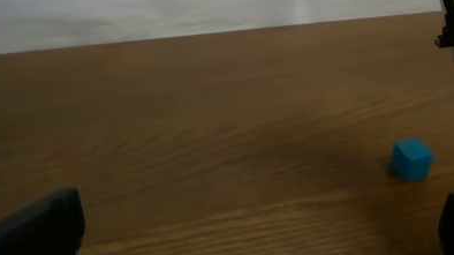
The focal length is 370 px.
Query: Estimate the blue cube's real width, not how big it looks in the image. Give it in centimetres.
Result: ~4 centimeters
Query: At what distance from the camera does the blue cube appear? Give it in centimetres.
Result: ~34 centimeters
